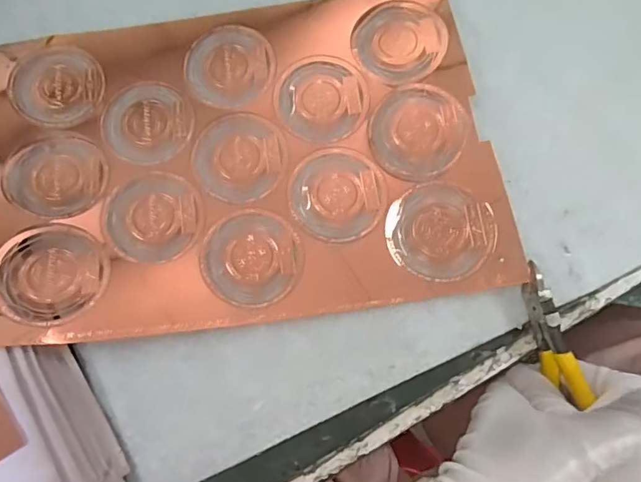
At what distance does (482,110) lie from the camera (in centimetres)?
31.9

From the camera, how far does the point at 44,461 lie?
0.731 ft

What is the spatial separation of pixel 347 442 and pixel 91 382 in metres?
0.148

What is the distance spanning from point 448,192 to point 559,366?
4.42 inches

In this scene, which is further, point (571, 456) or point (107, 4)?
point (107, 4)

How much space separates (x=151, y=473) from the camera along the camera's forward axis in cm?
25.8

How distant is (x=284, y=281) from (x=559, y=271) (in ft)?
0.523

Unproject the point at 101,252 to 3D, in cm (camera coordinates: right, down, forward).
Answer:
(-12.7, 0.7, 27.2)

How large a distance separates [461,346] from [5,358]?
0.244 m

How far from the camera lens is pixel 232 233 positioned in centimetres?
29.1

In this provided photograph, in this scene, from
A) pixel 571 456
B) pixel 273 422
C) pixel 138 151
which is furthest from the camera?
pixel 138 151

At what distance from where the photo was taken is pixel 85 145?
300 mm

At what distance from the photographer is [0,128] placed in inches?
11.31

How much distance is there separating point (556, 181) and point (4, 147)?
13.37 inches

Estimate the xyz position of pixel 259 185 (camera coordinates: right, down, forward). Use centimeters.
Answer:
(-3.9, -3.5, 30.1)

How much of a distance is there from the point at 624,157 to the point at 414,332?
0.571 feet

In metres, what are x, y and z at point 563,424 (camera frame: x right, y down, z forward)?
(0.113, 0.086, 0.239)

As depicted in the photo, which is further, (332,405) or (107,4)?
(107,4)

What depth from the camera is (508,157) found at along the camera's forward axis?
0.315 m

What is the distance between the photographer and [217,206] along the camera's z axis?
0.970ft

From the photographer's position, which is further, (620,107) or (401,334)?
(620,107)

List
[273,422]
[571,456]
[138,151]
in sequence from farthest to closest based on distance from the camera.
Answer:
1. [138,151]
2. [273,422]
3. [571,456]

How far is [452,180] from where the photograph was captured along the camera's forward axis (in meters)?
0.303
